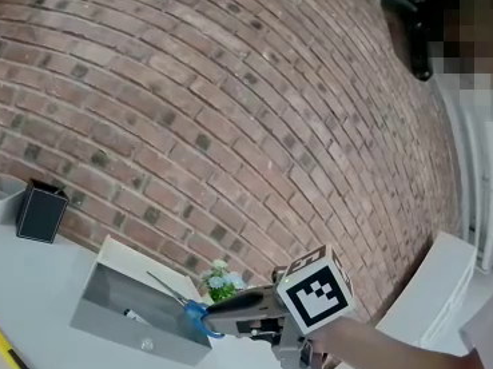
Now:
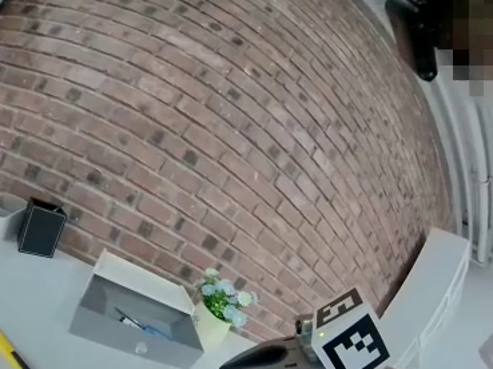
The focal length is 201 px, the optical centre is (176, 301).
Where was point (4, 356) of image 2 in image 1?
[0, 354]
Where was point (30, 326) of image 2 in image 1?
[28, 320]
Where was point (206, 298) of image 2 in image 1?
[213, 291]
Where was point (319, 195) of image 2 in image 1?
[333, 190]
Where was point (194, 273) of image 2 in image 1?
[200, 263]
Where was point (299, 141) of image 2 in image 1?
[316, 132]
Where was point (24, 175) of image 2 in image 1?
[24, 155]
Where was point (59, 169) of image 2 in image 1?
[61, 149]
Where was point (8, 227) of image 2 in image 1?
[6, 210]
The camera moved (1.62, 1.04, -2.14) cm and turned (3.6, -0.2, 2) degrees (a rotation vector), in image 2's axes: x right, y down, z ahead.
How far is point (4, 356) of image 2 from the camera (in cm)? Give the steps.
Same point in image 1: (0, 354)
Lens distortion: too large to triangulate
Depth ≈ 20.0 cm
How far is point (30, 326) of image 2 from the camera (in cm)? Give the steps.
Same point in image 1: (28, 320)
Lens distortion: too large to triangulate
Depth ≈ 26.1 cm
